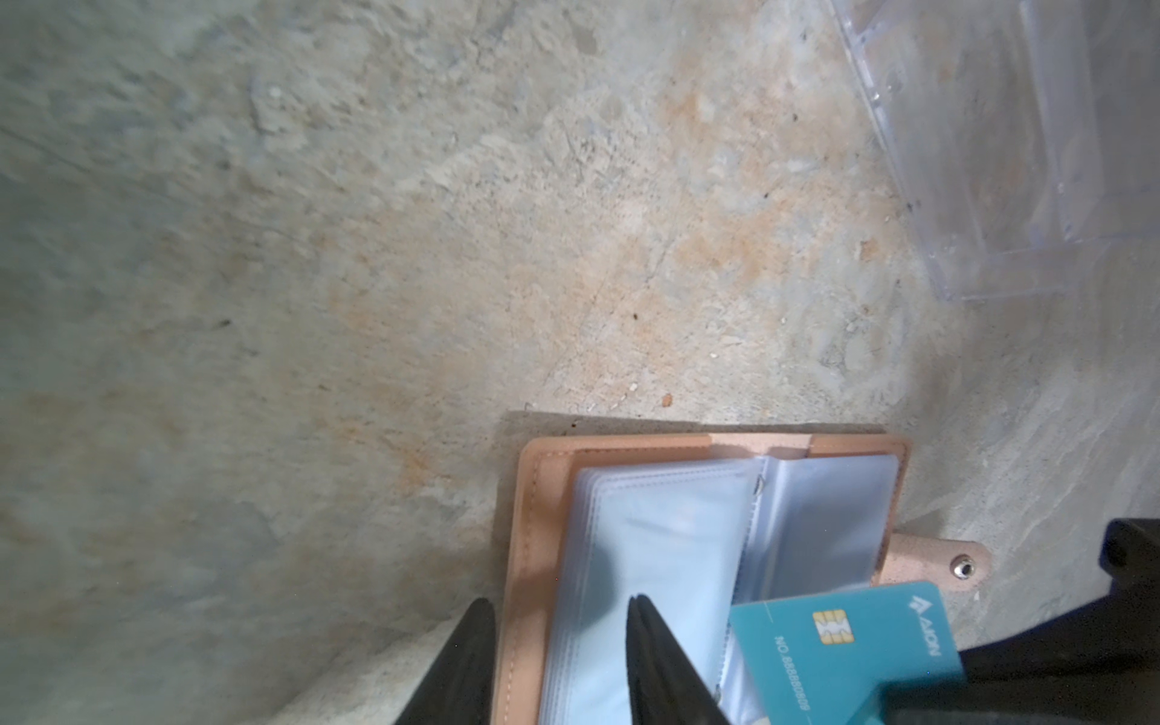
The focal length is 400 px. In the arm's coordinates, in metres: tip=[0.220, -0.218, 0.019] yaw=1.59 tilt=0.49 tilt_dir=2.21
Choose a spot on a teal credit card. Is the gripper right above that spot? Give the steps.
Teal credit card: at (828, 647)
Spot straight below the gripper: (537, 586)
Gap right in the image ~ 0.081 m
Gap up in the image ~ -0.026 m
Image right, in the arm's axes = (cos(yaw), sin(yaw)) = (cos(1.59), sin(1.59)) = (-0.019, 1.000)
Image up, in the arm's axes = (-sin(yaw), cos(yaw)) = (-1.000, -0.019)
Move = gap right * image right + gap up * image up = 0.081 * (-0.019, 1.000) + (-0.026) * (-1.000, -0.019) = (0.024, 0.081) m
Goal = tip + move = (0.220, -0.218) + (0.024, 0.081) = (0.244, -0.137) m
Length of the move = sqrt(0.024**2 + 0.081**2) = 0.084 m
Lined up (within 0.02 m)? 0.084 >= 0.02, so no
